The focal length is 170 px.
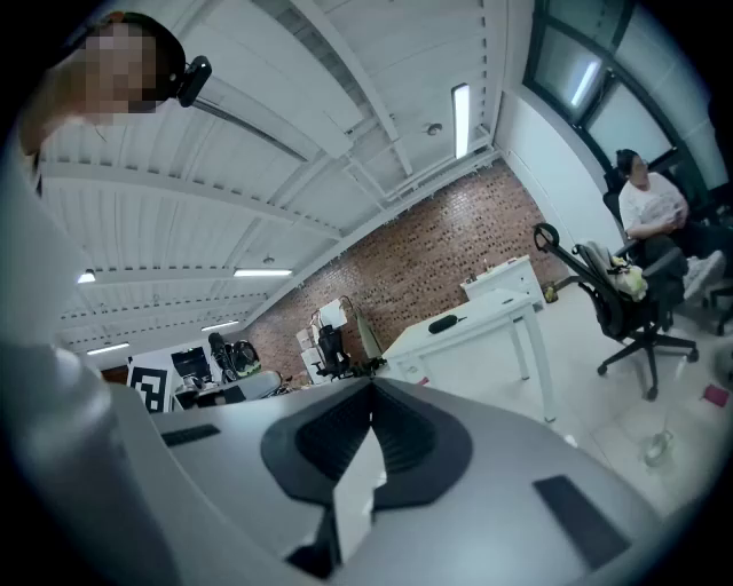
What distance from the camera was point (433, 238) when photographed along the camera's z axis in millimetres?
2693

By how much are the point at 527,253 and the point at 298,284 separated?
4533mm

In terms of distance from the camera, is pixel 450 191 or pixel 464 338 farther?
pixel 450 191

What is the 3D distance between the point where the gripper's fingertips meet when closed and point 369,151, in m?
2.563

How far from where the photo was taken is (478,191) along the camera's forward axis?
2316mm

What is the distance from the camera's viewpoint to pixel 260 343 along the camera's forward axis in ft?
16.056

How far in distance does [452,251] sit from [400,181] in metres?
1.497

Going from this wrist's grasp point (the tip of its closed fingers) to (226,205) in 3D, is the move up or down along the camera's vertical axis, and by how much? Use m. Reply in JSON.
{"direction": "up", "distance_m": 1.033}

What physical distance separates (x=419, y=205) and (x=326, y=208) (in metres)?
1.564

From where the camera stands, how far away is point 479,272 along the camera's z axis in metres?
2.447

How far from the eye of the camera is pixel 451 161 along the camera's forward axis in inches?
83.24

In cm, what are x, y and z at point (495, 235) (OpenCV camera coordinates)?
(195.7, -91.8, 228.6)

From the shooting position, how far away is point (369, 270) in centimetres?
320.2

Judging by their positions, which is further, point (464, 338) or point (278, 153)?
point (278, 153)

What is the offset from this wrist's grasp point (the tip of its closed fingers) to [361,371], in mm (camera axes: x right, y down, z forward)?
(-135, 1284, 2740)

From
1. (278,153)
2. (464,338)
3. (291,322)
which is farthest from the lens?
(291,322)

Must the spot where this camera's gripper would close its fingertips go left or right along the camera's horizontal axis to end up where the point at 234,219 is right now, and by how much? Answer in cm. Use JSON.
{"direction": "left", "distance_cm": 176.4}

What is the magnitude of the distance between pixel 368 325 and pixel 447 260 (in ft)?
5.582

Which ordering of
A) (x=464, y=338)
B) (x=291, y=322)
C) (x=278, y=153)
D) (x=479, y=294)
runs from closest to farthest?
(x=464, y=338) → (x=278, y=153) → (x=479, y=294) → (x=291, y=322)

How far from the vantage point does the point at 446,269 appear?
2653mm

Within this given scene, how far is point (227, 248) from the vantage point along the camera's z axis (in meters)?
2.250

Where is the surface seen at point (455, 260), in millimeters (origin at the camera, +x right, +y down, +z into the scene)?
(1365, -537, 2582)

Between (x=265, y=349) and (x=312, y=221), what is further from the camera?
(x=265, y=349)

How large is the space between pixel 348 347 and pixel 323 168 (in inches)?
122.17

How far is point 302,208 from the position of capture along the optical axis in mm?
2368

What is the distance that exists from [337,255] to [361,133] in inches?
88.57

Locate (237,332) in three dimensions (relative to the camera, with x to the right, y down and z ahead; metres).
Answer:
(-4.481, 1.309, 5.007)
